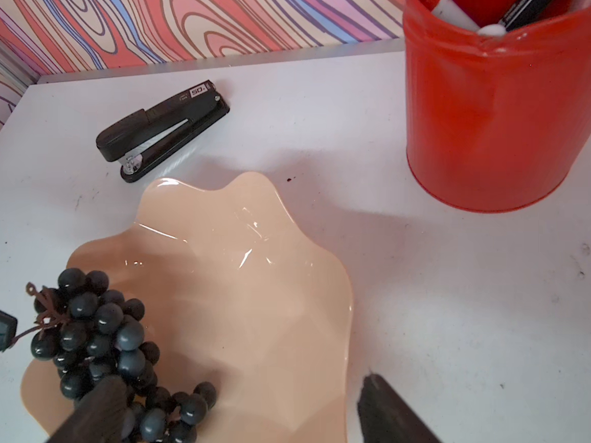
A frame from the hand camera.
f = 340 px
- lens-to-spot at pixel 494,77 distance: 17 centimeters
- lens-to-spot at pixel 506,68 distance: 16 centimeters
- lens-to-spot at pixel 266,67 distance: 41 centimeters
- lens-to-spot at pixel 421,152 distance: 26 centimeters
